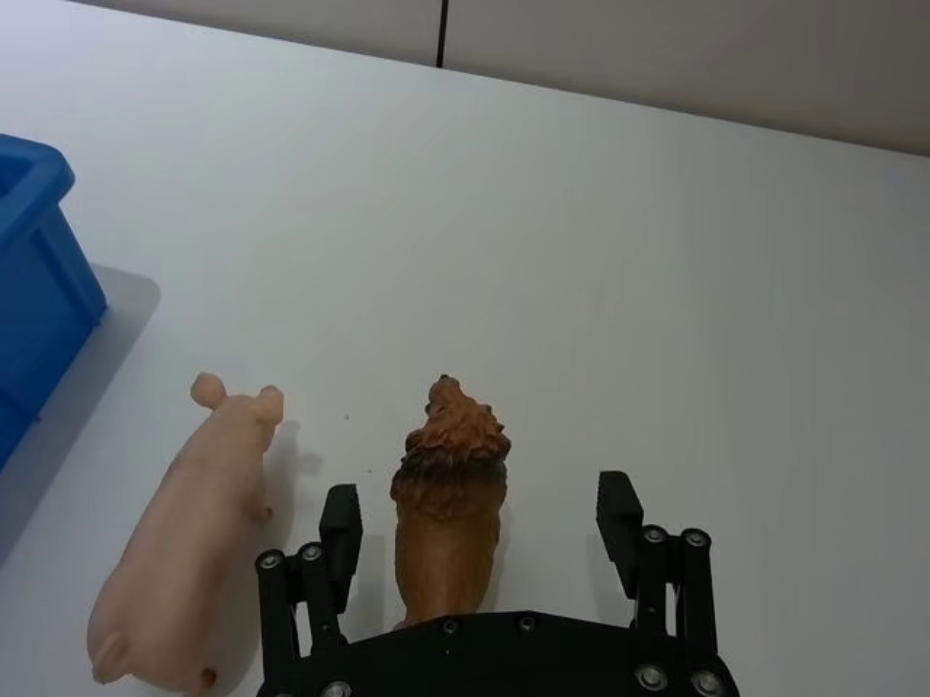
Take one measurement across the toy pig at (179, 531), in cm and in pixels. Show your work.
Real size ~ 3.0 cm
Edges: (140, 518), (244, 554)
Size in pixels = sqrt((244 - 140)**2 + (554 - 518)**2) = 110 px
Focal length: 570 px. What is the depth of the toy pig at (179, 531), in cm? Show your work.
Depth = focal length * real size / size in pixels = 570 * 3.0 / 110 = 15.5 cm
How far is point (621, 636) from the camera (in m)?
0.107
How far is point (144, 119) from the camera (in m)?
0.334
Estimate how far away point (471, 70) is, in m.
0.418
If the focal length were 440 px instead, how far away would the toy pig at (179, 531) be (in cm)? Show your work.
Depth = focal length * real size / size in pixels = 440 * 3.0 / 110 = 12.0 cm
